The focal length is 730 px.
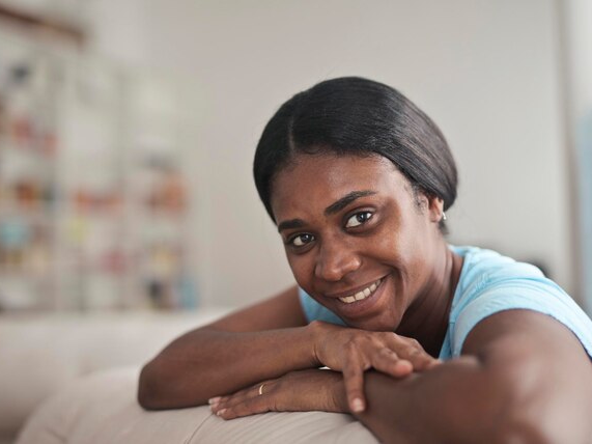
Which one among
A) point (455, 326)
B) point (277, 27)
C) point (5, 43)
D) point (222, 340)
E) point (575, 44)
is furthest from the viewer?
point (277, 27)

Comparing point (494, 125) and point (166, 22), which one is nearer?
point (494, 125)

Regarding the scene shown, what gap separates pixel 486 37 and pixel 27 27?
337 centimetres

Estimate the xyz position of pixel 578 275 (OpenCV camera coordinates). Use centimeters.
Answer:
(148, 28, 383)

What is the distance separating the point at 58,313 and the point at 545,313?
4.85m

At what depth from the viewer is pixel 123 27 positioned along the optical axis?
257 inches

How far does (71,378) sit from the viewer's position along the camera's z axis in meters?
1.98

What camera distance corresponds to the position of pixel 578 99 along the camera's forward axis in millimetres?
4013

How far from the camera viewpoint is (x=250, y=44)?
652 centimetres

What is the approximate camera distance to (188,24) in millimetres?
6752

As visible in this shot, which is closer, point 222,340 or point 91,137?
point 222,340

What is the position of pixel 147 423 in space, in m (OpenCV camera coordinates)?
(-0.25, 0.34, 1.23)

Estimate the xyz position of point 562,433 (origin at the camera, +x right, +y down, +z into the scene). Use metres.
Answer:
(0.27, 0.21, 0.73)

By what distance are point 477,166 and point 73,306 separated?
3.14 meters

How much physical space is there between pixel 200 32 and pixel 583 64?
3757 millimetres

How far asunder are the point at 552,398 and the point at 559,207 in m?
4.59

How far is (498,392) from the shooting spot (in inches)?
29.2

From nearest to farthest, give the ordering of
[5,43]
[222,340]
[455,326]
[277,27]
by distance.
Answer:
[455,326], [222,340], [5,43], [277,27]

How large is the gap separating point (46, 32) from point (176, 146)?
1442 mm

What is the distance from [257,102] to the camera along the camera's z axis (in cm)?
647

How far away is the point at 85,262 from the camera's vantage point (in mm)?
5542

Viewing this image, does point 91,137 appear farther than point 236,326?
Yes

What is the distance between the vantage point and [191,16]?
265 inches
